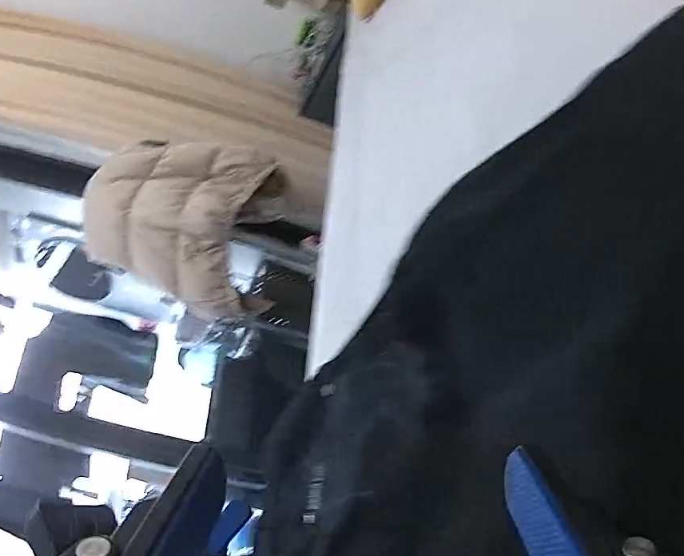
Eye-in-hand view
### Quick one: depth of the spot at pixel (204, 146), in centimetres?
Approximately 143.9 centimetres.

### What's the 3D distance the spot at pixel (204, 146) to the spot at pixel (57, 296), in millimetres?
Straight line: 1605 millimetres.

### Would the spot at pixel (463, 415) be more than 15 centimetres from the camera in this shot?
Yes.

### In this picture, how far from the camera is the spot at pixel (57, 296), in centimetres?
242.3 centimetres, roughly.

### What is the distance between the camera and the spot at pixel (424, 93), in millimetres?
Around 485 millimetres.

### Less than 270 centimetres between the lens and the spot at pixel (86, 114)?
Yes.

